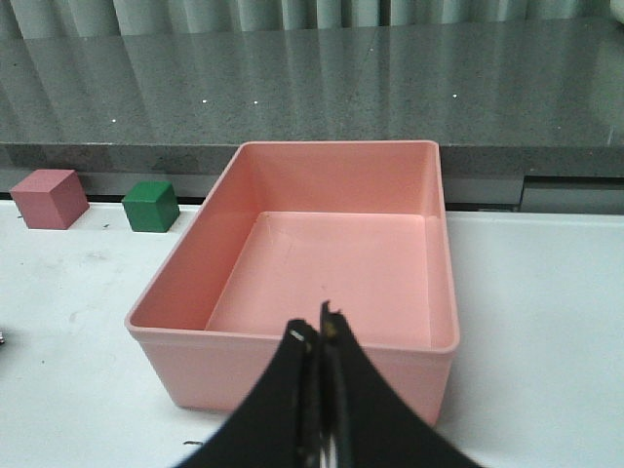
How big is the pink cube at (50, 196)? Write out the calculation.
Actual span ≈ 9.2 cm
Edges: (36, 171), (67, 228)
Span in the image = √((67 − 36)² + (228 − 171)²) = 65 px
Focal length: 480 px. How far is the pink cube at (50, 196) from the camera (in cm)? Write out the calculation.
Depth = focal length × actual span ÷ span in the image = 480 × 9.2 ÷ 65 = 67.9 cm
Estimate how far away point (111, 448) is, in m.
0.39
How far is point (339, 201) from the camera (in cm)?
61.9
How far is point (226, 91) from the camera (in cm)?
79.8
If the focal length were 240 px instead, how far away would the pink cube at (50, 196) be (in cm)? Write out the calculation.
Depth = focal length × actual span ÷ span in the image = 240 × 9.2 ÷ 65 = 34.0 cm
